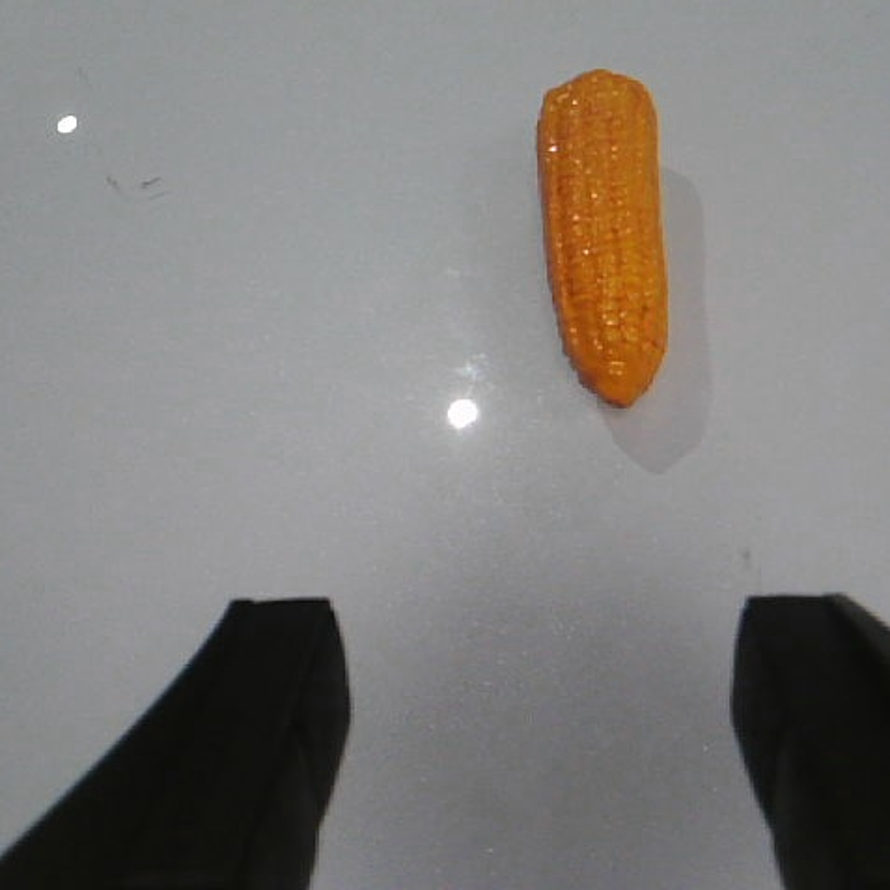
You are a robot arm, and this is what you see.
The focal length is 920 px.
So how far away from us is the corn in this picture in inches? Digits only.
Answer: 13.0
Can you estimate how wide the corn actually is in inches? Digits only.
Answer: 1.6
